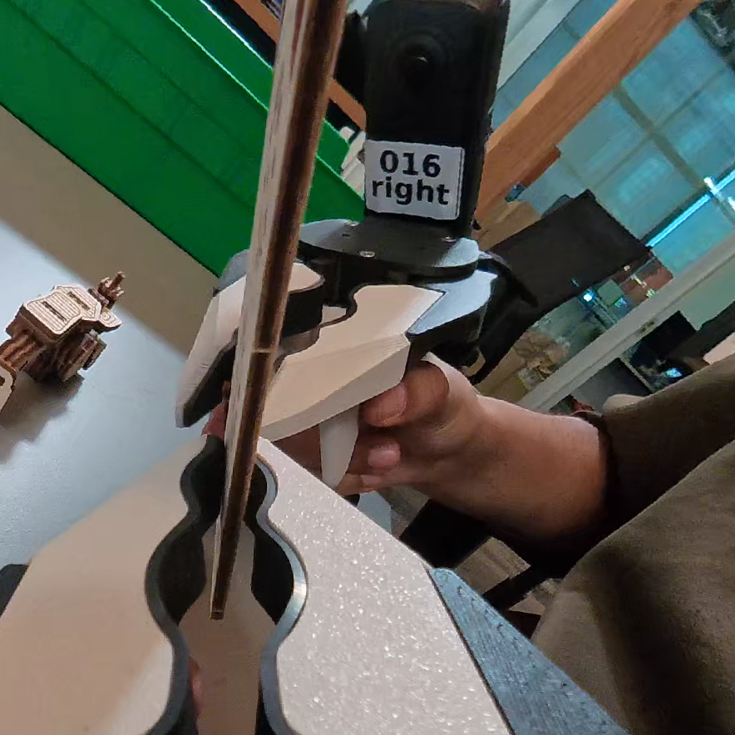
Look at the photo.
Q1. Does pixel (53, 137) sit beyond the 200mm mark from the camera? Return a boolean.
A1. True

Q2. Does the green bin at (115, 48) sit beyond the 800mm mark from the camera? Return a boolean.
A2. False

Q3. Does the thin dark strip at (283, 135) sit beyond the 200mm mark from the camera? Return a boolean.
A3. False

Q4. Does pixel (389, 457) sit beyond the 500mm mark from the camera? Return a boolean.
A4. False

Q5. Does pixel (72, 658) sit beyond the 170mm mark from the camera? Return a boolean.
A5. False

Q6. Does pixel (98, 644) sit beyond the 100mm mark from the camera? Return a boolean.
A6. False

